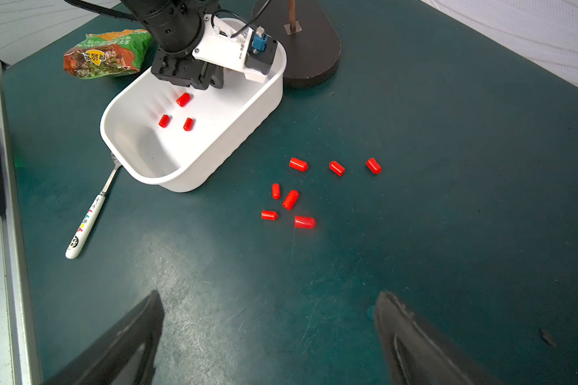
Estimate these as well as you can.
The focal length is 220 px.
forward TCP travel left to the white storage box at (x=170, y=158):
0.26m
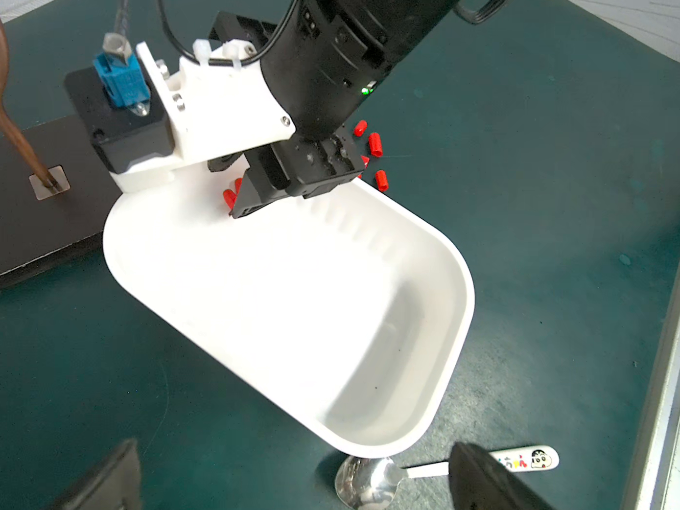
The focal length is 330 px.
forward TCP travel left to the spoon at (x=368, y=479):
0.08m
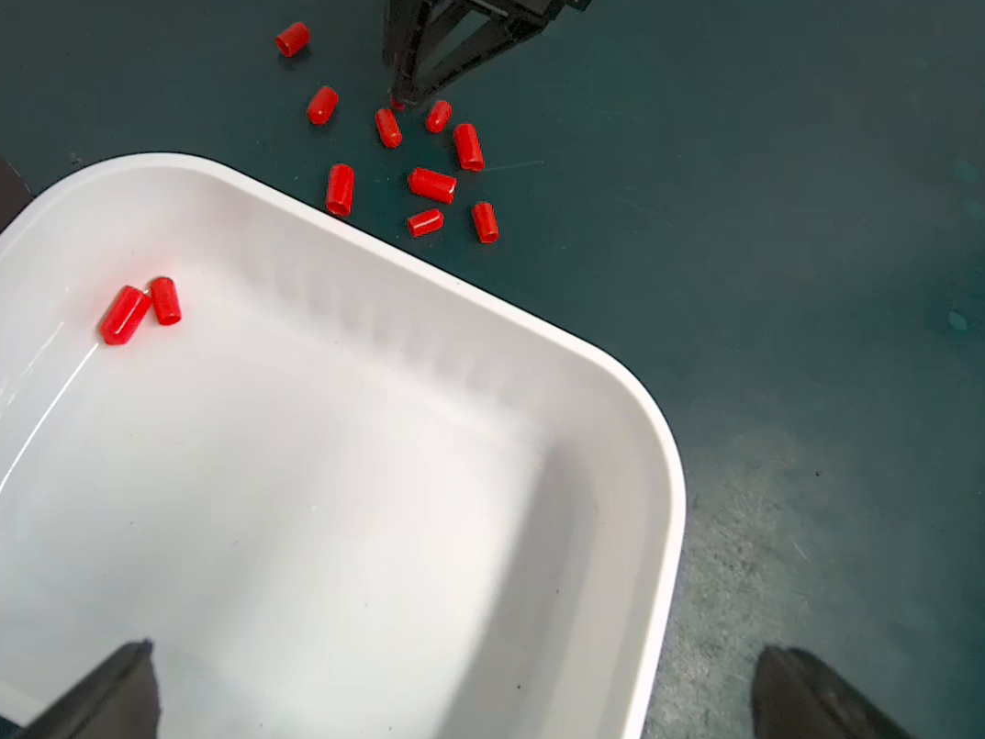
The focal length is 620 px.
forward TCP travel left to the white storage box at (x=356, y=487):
0.14m
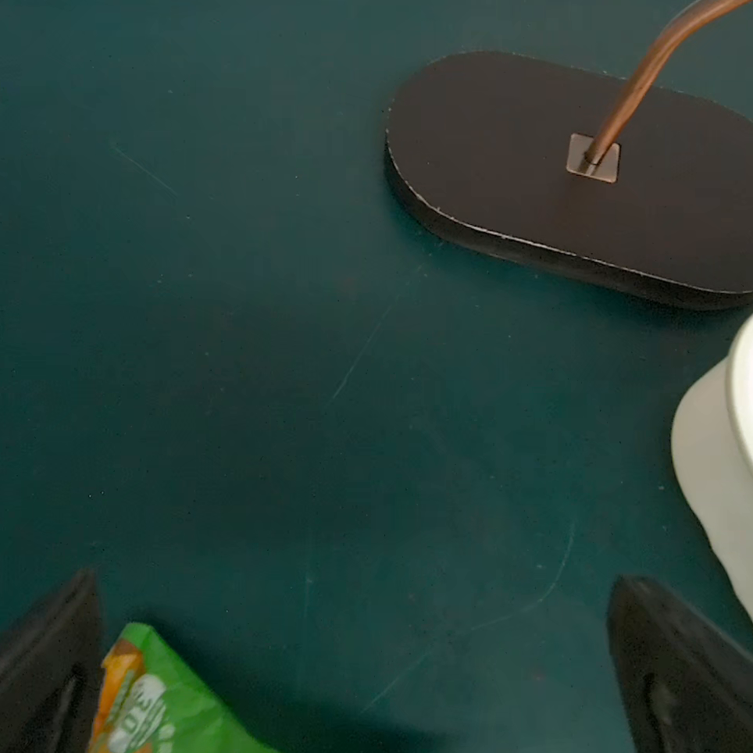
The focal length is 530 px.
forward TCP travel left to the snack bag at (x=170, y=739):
0.03m
